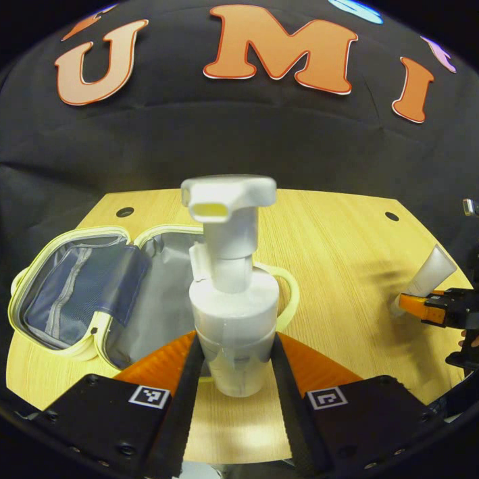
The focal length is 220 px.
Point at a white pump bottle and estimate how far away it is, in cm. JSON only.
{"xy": [234, 288], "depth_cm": 10.3}
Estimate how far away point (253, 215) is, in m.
0.088
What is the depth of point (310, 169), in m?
0.584
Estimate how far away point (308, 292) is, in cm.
38.1
